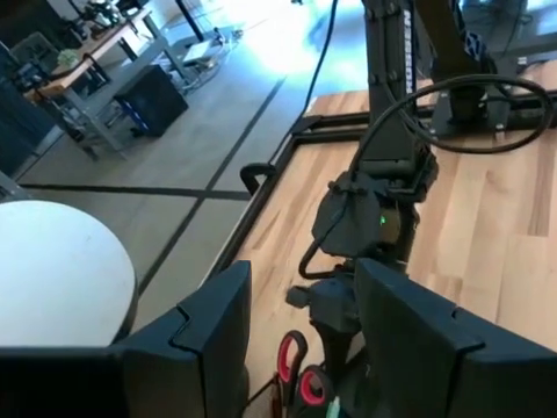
camera depth of the surface at (281, 45) (centimetres) ... 363
point-to-point distance the surface at (160, 192)–the surface at (179, 208) (centimetres) ... 36
distance from camera to the surface at (180, 251) (centimetres) ... 220
distance from camera to the surface at (21, 74) (centimetres) ... 296
